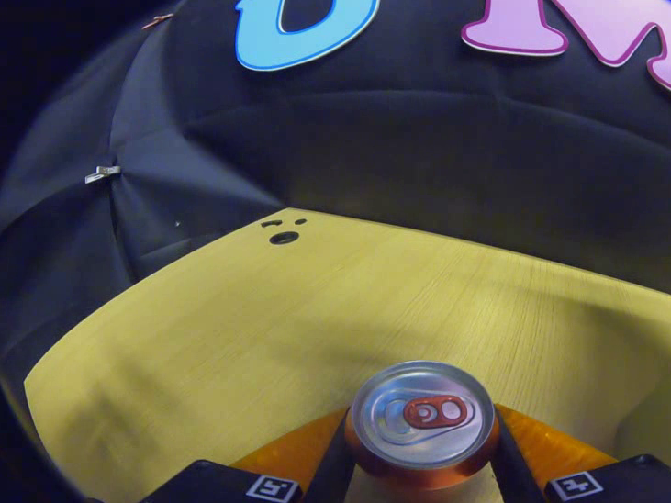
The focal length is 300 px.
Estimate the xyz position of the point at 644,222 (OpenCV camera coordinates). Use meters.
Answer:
(0.376, -0.063, 0.216)

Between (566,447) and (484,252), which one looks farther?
(484,252)

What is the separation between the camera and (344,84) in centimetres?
36.4

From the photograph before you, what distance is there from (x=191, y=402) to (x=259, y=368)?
0.267 ft

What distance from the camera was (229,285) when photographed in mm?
405

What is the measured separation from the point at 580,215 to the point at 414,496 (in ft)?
1.30

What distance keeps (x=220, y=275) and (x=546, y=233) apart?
1.594 feet

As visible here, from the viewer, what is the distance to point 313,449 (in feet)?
0.30

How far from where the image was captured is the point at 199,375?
0.25m

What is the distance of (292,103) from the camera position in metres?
0.43

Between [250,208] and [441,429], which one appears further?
[250,208]

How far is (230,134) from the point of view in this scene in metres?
0.55

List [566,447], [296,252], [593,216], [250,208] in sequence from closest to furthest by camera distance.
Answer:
[566,447]
[593,216]
[296,252]
[250,208]

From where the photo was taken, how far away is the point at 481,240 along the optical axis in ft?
1.38

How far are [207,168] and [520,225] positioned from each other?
0.65 metres

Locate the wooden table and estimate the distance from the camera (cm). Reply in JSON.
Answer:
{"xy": [290, 316], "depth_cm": 31.8}

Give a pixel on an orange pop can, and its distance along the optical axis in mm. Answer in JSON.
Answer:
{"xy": [419, 407], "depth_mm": 88}

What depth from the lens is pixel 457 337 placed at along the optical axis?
24.9 cm

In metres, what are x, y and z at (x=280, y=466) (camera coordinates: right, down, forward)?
(-0.027, 0.082, 0.076)
